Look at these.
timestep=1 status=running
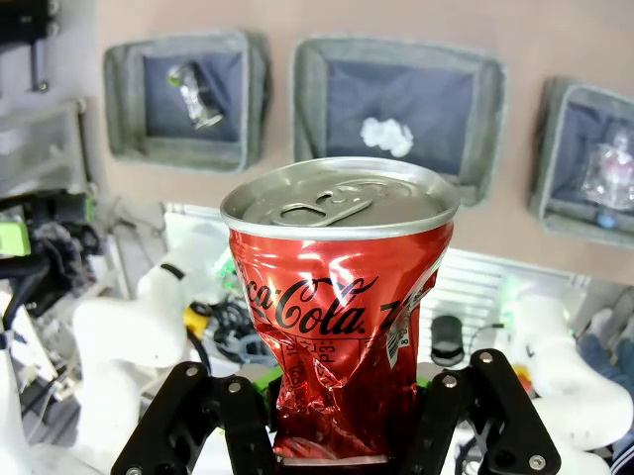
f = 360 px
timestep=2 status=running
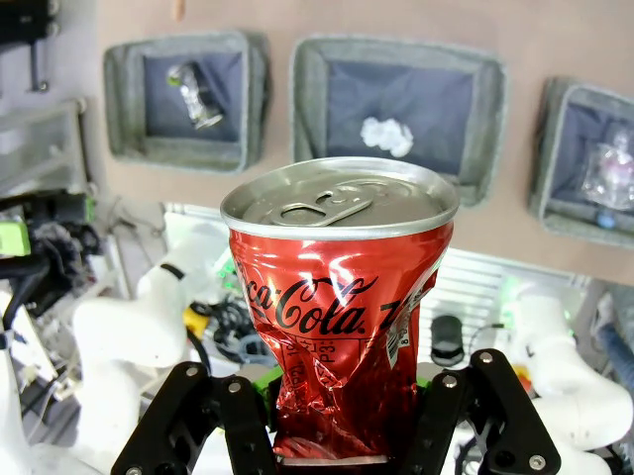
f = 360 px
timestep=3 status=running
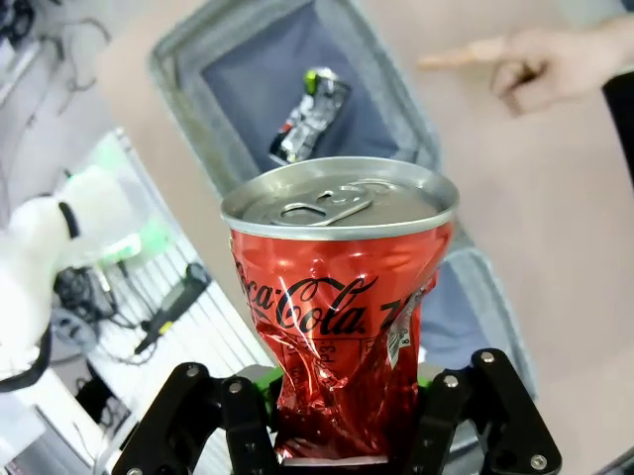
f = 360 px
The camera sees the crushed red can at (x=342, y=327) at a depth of 0.093 m.
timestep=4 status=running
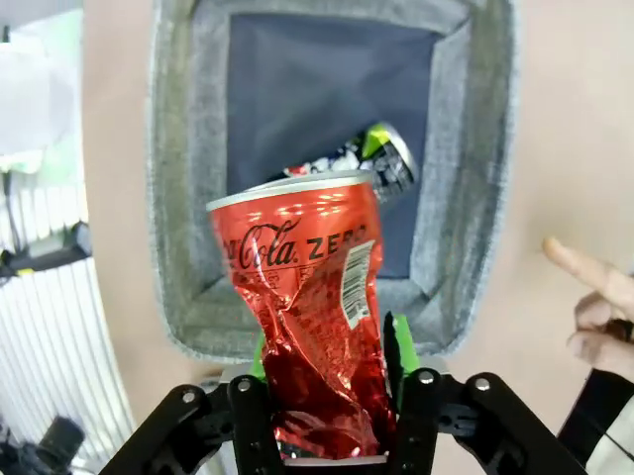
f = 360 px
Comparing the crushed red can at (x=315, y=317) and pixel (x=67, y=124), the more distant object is pixel (x=67, y=124).
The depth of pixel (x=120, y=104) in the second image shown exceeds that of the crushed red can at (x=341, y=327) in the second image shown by 0.476 m.
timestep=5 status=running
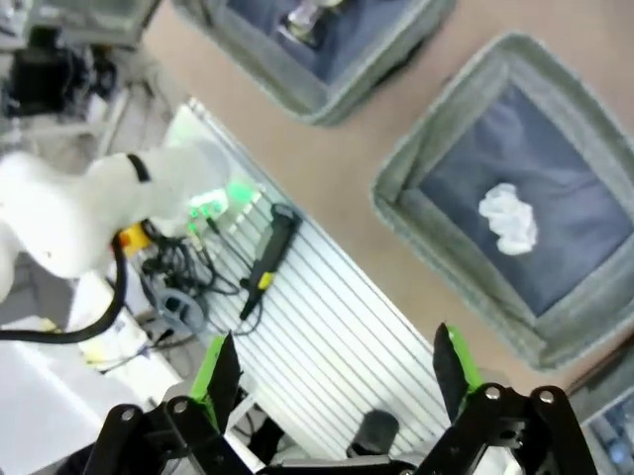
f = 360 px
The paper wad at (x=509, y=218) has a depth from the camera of 0.328 m.
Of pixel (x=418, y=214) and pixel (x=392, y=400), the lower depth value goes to pixel (x=418, y=214).
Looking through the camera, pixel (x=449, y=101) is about 0.325 m away.
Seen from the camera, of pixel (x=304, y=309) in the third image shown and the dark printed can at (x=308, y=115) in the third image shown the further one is the dark printed can at (x=308, y=115) in the third image shown.
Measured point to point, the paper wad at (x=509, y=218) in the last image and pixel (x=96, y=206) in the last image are 0.481 m apart.
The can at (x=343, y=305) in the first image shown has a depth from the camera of 0.091 m.
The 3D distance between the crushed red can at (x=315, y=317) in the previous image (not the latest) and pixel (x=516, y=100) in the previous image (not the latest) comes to 0.185 m.
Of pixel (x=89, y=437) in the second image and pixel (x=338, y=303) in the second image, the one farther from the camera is pixel (x=89, y=437) in the second image.
